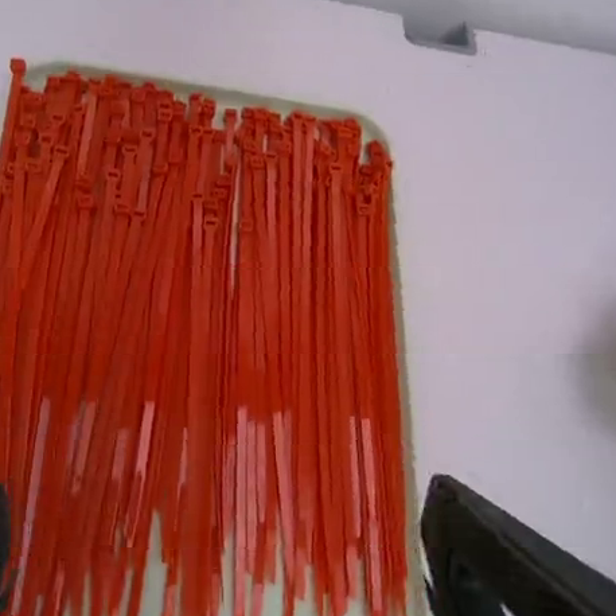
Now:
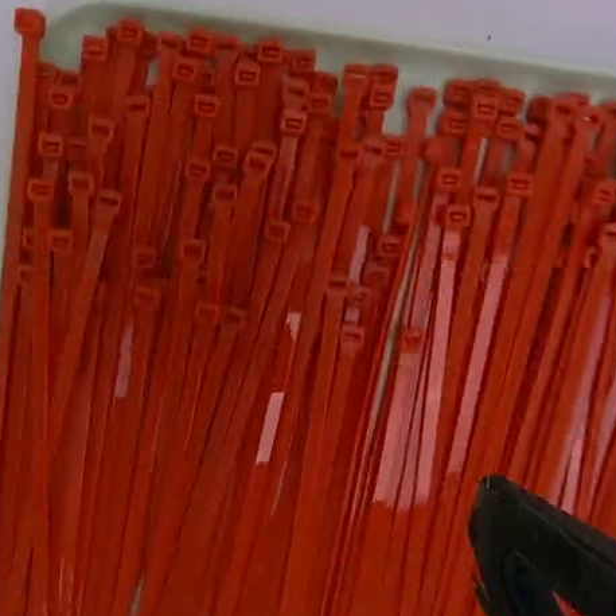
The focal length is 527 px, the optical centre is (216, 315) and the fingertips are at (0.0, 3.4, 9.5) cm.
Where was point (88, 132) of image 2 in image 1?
[50, 118]
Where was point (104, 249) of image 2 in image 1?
[58, 176]
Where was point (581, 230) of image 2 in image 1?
[321, 169]
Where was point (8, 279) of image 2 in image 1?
out of view
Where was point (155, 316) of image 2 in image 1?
[90, 212]
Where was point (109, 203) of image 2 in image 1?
[62, 152]
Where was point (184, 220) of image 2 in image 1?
[106, 162]
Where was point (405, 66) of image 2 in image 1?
[219, 101]
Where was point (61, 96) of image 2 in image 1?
[34, 99]
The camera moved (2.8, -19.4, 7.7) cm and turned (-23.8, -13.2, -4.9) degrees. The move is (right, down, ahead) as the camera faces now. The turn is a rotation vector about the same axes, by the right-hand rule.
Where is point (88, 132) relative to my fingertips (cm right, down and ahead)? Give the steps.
Same point in image 1: (50, 118)
Lens distortion: small
Without the rotation = (50, 118) rotated by (23.8, 13.2, 4.9) degrees = (181, -193)
Disparity in y = -193 − 132 = -325 px
Pixels from centre = -193 − 315 = -508 px
Depth = (focal length × move down − pixels from centre × move ahead) ÷ disparity = (527 × (-19.4) − (-508) × 7.7) ÷ (-325) = (-10223.8 − (-3911.6)) ÷ (-325) = -6312.2 ÷ (-325) = 19.4 cm
Right of the camera = (x − centre x) × depth ÷ focal length = (88 − 216) × 19.4 ÷ 527 = -4.7 cm
Down from the camera = (y − centre y) × depth ÷ focal length = (132 − 315) × 19.4 ÷ 527 = -6.7 cm
From the fingertips = (right, down, depth) − fingertips = (-4.7, -6.7, 19.4) − (0.0, 3.4, 9.5) = (-4.7, -10.1, 9.9) cm
Would closing now pinch that exact spot? no
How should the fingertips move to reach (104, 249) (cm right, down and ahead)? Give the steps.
Same point in image 1: (58, 176)
Lens distortion: small
Without the rotation = (58, 176) rotated by (23.8, 13.2, 4.9) degrees = (189, -103)
Disparity in y = -103 − 249 = -352 px
Pixels from centre = -103 − 315 = -418 px
Depth = (focal length × move down − pixels from centre × move ahead) ÷ disparity = (527 × (-19.4) − (-418) × 7.7) ÷ (-352) = (-10223.8 − (-3218.6)) ÷ (-352) = -7005.2 ÷ (-352) = 19.9 cm
Right of the camera = (x − centre x) × depth ÷ focal length = (104 − 216) × 19.9 ÷ 527 = -4.2 cm
Down from the camera = (y − centre y) × depth ÷ focal length = (249 − 315) × 19.9 ÷ 527 = -2.5 cm
From the fingertips = (right, down, depth) − fingertips = (-4.2, -2.5, 19.9) − (0.0, 3.4, 9.5) = (-4.2, -5.9, 10.4) cm
Would closing now pinch that exact spot? no
